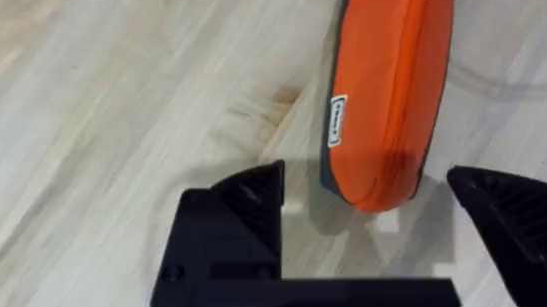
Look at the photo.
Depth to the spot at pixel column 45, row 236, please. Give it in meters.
0.31 meters
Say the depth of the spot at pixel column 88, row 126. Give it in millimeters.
317 millimeters
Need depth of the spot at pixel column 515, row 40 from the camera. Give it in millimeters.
311 millimeters
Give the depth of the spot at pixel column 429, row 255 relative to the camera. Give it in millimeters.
294 millimeters
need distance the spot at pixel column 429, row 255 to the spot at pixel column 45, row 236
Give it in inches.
12 inches
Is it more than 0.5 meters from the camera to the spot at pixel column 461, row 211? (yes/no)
no
